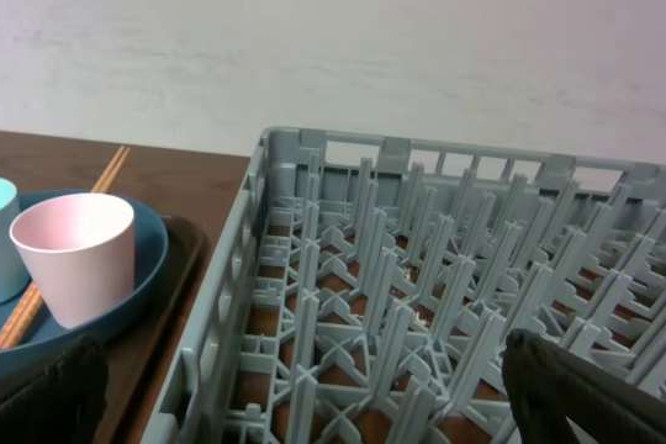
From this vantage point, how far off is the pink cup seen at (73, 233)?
approx. 0.304 m
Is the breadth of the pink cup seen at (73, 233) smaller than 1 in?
no
